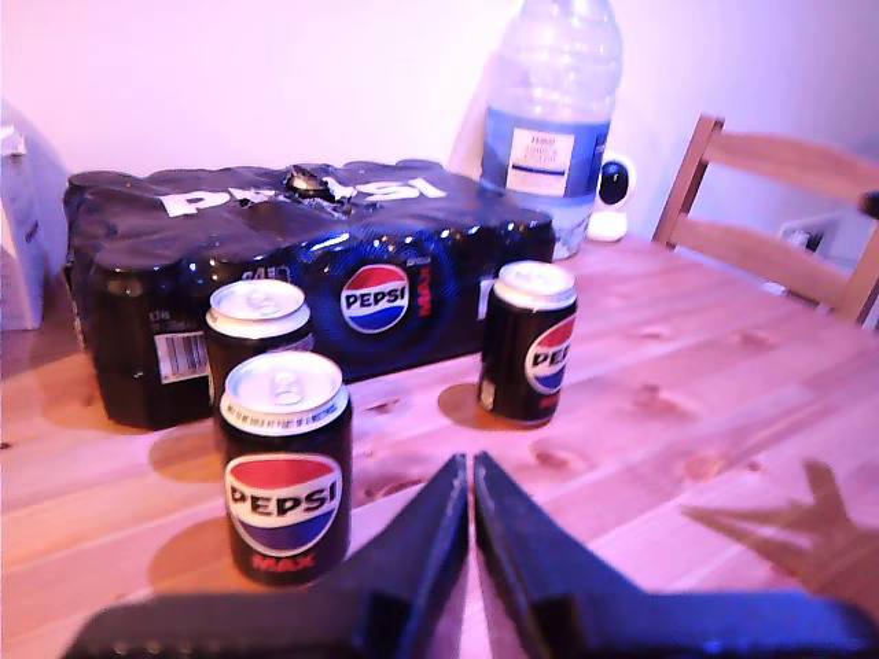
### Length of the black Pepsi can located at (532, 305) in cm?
12.2

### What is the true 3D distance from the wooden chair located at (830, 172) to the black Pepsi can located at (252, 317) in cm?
78.0

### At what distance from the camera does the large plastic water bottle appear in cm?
69.3

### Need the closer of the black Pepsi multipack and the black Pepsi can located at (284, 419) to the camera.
black Pepsi can

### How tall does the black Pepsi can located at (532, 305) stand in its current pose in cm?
11.2

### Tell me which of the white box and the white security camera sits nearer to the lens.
white box

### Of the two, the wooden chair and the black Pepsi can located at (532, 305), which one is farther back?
wooden chair

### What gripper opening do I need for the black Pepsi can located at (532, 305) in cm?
6.4

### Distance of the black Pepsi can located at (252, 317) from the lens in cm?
35.5

